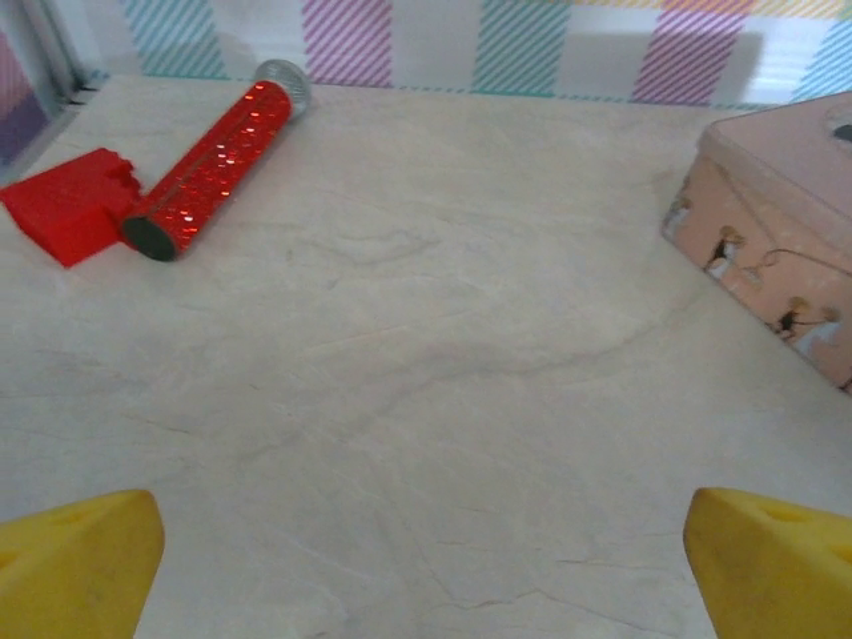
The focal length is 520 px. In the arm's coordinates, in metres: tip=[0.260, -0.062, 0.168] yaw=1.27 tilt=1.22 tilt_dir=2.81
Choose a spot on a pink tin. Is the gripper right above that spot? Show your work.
Pink tin: pixel (759, 216)
Where the gripper would land: below the image
Gap right in the image ≈ 0.218 m
Gap up in the image ≈ 0.229 m
Image right, in the arm's axes = (cos(yaw), sin(yaw)) = (cos(1.27), sin(1.27)) = (0.296, 0.955)
Image up, in the arm's axes = (-sin(yaw), cos(yaw)) = (-0.955, 0.296)
Move = gap right × image right + gap up × image up = 0.218 × (0.296, 0.955) + 0.229 × (-0.955, 0.296) = (-0.154, 0.276) m
New position = tip + move = (0.260, -0.062) + (-0.154, 0.276) = (0.106, 0.214) m
Distance to move = √((-0.154)² + 0.276²) = 0.316 m
Lined up (within 0.02 m)? 0.316 ≥ 0.02, so no
